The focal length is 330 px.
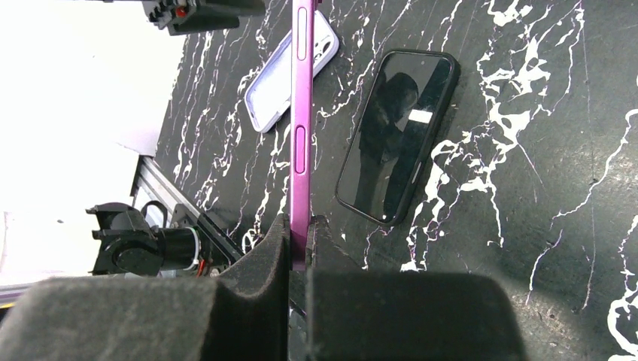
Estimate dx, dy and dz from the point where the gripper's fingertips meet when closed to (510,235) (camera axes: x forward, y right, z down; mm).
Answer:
(76, 140, 18)

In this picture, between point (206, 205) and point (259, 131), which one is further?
point (206, 205)

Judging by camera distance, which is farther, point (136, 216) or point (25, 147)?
point (25, 147)

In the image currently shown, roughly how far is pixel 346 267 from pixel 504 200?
19.1 centimetres

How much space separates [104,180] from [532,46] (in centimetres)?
74.7

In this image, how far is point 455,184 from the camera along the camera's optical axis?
0.25 meters

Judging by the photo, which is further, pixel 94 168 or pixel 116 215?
pixel 94 168

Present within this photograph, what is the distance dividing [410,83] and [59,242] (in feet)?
1.32

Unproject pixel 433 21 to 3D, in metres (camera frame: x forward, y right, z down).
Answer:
(0.280, 0.099, -0.141)

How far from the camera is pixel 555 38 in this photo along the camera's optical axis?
0.717 ft

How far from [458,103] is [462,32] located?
59 millimetres

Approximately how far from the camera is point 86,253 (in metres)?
0.38

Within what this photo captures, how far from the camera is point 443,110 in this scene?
260 millimetres

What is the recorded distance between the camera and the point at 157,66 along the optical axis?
645mm

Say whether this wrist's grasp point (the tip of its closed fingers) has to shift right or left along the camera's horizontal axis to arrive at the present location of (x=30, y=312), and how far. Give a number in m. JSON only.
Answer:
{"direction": "left", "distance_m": 0.020}

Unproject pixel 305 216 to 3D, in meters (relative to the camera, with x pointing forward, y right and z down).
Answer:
(0.124, -0.005, 0.012)

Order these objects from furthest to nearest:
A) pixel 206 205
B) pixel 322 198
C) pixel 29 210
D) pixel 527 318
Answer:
pixel 29 210 > pixel 206 205 > pixel 322 198 > pixel 527 318

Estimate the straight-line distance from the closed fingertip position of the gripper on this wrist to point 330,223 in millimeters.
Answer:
188

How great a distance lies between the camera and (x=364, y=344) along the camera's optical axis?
0.03 meters

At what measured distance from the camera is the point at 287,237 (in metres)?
0.11

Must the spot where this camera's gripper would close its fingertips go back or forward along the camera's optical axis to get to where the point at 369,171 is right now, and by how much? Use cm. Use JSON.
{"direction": "forward", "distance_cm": 14.6}

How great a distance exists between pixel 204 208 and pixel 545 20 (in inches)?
18.44

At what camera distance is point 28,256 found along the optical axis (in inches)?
13.59

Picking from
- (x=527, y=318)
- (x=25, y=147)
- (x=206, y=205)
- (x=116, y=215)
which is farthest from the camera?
(x=25, y=147)

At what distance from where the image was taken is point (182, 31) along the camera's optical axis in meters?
0.34

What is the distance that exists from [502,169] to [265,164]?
0.27 m

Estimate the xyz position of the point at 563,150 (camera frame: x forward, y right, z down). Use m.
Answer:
(0.209, 0.158, -0.021)
